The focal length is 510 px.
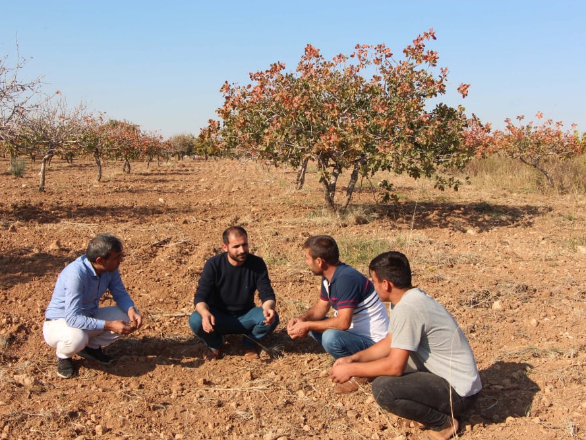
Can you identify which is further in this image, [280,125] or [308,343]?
[280,125]

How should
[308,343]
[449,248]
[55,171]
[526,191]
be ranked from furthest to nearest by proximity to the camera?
[55,171], [526,191], [449,248], [308,343]

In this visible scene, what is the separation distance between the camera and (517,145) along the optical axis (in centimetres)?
1325

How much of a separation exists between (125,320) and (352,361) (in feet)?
5.73

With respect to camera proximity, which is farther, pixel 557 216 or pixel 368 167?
pixel 557 216

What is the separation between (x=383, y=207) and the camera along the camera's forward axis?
10.3m

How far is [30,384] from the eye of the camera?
130 inches

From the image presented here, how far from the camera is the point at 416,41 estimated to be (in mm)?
8018

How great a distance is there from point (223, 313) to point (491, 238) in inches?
202

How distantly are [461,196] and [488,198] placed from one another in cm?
62

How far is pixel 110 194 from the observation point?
1262cm

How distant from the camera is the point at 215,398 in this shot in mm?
3274

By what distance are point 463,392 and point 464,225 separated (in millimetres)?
6081

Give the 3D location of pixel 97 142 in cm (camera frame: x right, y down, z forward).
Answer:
(-631, -252, 1630)

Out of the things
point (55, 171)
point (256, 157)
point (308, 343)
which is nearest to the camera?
point (308, 343)

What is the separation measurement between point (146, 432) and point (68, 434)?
0.42m

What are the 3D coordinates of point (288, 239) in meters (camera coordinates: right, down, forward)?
(-0.07, 0.28, 7.22)

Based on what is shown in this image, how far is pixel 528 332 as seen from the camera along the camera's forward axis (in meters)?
4.26

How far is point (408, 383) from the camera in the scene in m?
2.76

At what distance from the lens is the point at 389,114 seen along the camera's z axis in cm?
816

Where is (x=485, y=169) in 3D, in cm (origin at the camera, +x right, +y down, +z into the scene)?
(612, -159, 1620)

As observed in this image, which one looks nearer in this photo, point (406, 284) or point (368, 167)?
point (406, 284)

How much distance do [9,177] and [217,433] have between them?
16528 millimetres
